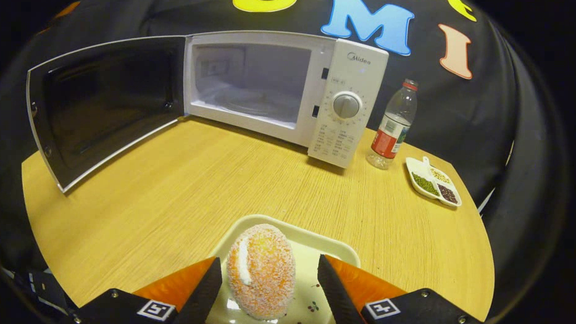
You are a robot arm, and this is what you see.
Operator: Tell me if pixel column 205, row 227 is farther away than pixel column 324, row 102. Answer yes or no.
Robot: No.
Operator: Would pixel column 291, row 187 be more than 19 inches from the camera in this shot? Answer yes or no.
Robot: No.
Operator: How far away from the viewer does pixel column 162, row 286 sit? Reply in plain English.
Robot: The camera is separated from pixel column 162, row 286 by 3 inches.
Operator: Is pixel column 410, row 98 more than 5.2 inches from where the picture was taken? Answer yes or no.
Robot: Yes.
